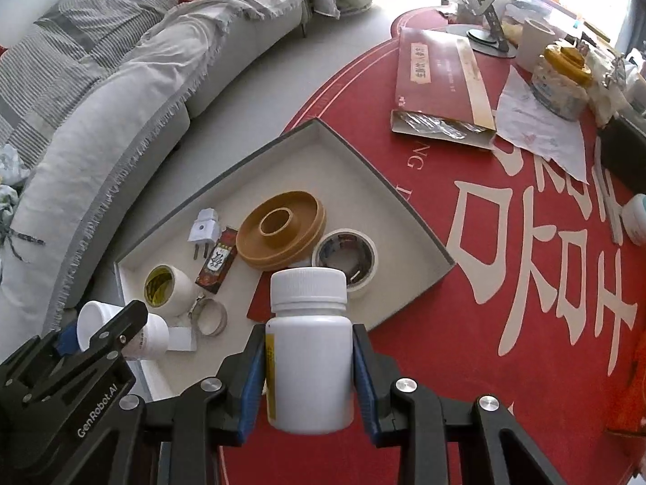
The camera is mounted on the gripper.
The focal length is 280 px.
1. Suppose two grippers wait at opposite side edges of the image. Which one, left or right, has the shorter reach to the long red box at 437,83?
Right.
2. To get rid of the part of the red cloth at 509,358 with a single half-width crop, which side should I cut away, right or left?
Right.
